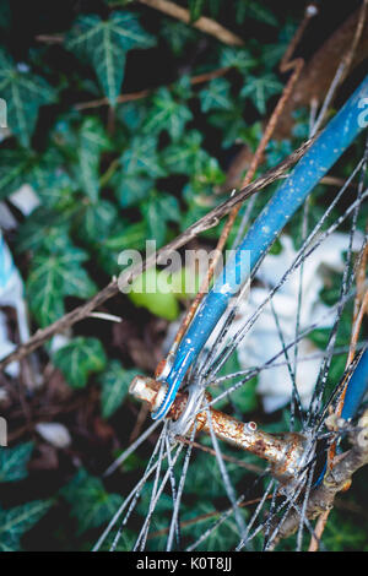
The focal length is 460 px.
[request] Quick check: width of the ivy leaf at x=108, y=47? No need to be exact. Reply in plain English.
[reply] Something like 70 mm.
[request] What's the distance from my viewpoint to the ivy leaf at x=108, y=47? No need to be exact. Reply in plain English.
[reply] About 375 mm.
